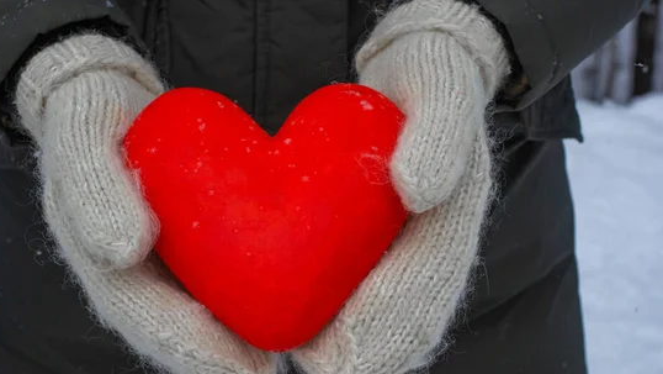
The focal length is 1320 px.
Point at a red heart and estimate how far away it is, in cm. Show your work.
Pixel: (270, 205)
Edges: (130, 163), (393, 237)
Size in the image = sqrt((393 - 130)^2 + (237 - 163)^2) = 273 px
Physical size ≈ 15.8 cm
Depth = focal length * physical size / size in the image = 1320 * 15.8 / 273 = 76.4 cm
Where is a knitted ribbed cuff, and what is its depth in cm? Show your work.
Pixel: (449, 24)
Edges: (381, 21), (505, 48)
Size in the image = sqrt((505 - 381)^2 + (48 - 21)^2) = 127 px
Physical size ≈ 7.8 cm
Depth = focal length * physical size / size in the image = 1320 * 7.8 / 127 = 81.1 cm
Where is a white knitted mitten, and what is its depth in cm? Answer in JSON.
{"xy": [430, 184], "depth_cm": 73.9}
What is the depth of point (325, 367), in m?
0.75
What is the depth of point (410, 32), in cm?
81.6
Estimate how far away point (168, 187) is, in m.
0.77
